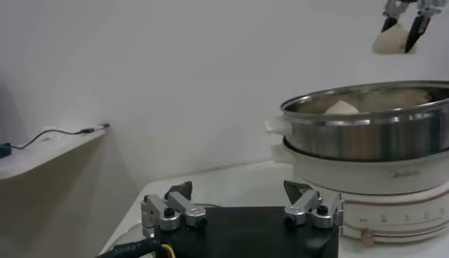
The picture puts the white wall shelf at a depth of 21.9 inches.
